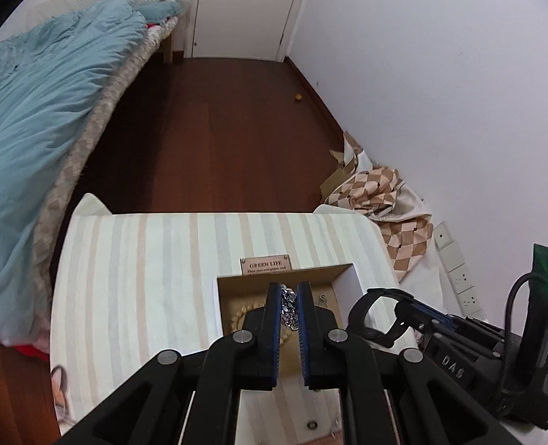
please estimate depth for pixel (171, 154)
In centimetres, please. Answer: 103 cm
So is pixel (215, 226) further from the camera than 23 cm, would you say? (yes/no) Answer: Yes
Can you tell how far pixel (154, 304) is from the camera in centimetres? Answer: 28 cm
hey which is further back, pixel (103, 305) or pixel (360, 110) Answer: Pixel (360, 110)
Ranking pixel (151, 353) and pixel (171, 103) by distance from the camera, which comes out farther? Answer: Pixel (171, 103)
